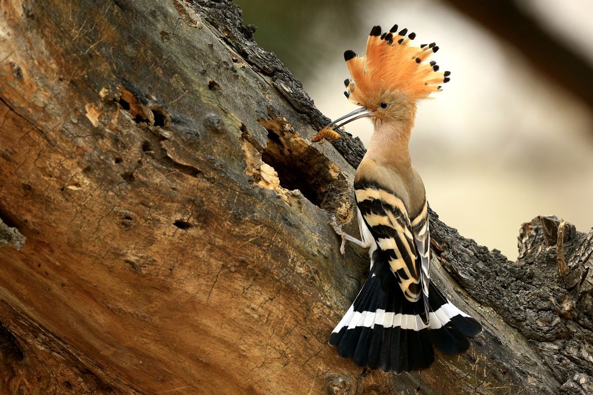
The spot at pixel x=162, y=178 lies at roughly 0.550 m from the camera.
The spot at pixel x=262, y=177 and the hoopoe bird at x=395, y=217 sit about 0.140 m from each other.
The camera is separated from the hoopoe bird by 0.685 m.
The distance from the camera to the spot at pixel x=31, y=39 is 0.520 m.
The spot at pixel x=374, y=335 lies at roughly 0.605 m from the camera.
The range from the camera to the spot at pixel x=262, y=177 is 0.597 m.
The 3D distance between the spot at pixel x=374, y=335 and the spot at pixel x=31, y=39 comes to 0.306 m.
